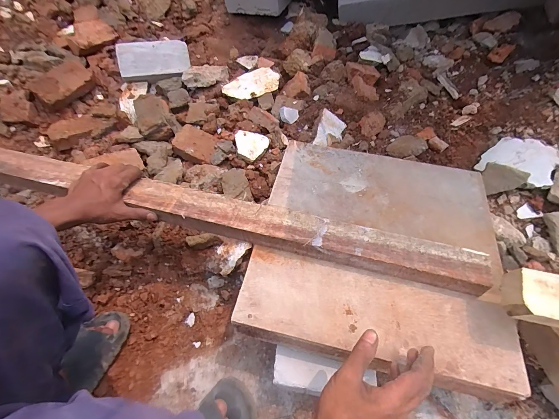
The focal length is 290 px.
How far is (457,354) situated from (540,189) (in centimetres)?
46.5

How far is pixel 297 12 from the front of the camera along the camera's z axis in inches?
41.41

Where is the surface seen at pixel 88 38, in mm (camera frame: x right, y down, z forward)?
(-651, -586, 994)

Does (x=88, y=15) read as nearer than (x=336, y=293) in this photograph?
No

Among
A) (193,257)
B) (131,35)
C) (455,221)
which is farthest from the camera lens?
(131,35)

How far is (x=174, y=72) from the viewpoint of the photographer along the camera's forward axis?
0.87 m

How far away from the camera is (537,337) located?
456mm

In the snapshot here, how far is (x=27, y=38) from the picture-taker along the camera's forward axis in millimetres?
1002

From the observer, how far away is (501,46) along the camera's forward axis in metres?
0.83

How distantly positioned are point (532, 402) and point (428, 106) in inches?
27.40

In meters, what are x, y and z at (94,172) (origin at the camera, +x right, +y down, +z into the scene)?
(-0.327, -0.065, 0.513)

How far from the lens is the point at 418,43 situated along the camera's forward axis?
94.0 centimetres

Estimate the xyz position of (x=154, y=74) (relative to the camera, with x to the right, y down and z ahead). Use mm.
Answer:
(-369, -399, 863)

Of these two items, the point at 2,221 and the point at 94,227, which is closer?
the point at 2,221

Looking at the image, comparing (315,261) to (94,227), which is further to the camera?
(94,227)

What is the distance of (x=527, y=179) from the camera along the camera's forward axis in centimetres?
62.7

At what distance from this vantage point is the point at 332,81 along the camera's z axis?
0.85 m

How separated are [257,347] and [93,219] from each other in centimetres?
38.3

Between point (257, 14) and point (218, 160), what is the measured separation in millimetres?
620

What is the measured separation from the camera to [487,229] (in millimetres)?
521

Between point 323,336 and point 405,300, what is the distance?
0.14m

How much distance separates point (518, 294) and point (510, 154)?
17.99 inches

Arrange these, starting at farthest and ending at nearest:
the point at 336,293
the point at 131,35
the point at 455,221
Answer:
1. the point at 131,35
2. the point at 455,221
3. the point at 336,293
